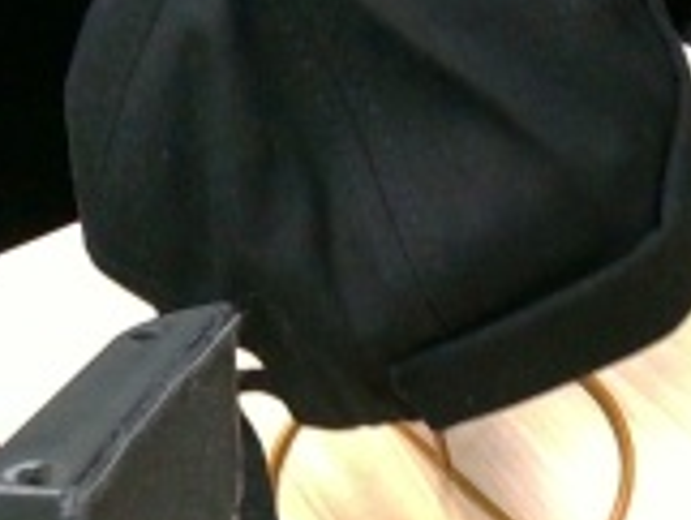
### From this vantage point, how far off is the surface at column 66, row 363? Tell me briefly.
I'd say 51.0 cm.

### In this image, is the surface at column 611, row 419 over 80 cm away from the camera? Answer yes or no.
no

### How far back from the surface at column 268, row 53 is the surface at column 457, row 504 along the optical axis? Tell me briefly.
16.2 cm.

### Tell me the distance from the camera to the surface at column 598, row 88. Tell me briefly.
About 21.2 cm from the camera.

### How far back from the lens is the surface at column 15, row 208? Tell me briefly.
It's about 121.6 cm away.

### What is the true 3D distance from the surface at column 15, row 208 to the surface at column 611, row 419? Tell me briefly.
About 98.0 cm apart.

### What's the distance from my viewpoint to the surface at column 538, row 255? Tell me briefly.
21.2 cm, roughly.

